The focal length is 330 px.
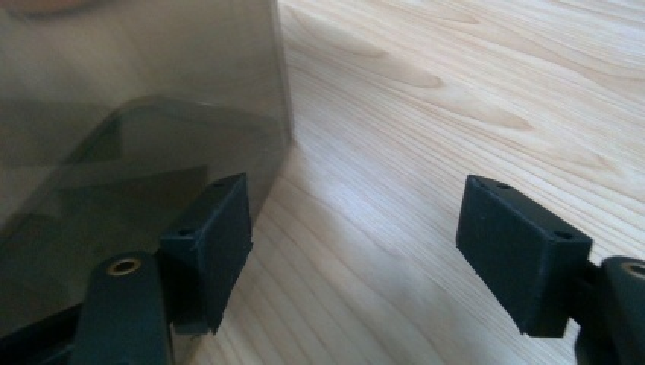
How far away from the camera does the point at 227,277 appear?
0.08 meters

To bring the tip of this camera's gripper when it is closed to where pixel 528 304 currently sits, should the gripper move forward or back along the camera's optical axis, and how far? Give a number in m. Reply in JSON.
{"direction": "back", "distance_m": 0.040}

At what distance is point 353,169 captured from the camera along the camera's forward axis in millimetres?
158

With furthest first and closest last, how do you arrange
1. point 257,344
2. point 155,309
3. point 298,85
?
point 298,85 > point 257,344 > point 155,309

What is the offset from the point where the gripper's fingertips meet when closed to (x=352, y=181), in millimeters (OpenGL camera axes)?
(5, 9, -42)

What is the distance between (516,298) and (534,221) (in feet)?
0.06

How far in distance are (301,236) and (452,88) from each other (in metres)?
0.12

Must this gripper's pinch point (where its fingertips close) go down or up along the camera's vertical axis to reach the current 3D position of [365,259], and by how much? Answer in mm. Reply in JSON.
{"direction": "down", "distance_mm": 22}

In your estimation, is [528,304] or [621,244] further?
[621,244]

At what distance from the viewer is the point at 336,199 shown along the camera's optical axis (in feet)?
0.49

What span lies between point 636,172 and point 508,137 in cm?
5.1

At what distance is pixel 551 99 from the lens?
0.17 m

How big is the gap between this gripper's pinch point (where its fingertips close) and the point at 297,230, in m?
0.04

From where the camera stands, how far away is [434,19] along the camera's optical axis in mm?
218

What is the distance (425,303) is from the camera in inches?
4.76

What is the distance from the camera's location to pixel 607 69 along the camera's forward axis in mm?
174

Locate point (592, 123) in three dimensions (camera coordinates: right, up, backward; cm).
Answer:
(12.9, 2.8, -15.6)

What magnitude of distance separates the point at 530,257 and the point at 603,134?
0.12m

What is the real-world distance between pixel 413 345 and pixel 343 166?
0.08m

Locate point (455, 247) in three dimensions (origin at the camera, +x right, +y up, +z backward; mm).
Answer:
(53, -25, -131)

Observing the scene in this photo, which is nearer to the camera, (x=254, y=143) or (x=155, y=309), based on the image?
(x=155, y=309)

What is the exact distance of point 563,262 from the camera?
0.220ft

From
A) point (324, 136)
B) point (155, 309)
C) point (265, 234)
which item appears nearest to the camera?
point (155, 309)

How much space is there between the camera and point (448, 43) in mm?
203

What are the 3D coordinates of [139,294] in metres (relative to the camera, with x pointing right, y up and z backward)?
(-0.032, -0.020, -0.058)

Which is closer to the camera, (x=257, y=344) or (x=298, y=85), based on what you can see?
(x=257, y=344)

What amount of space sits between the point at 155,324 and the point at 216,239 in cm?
2.6
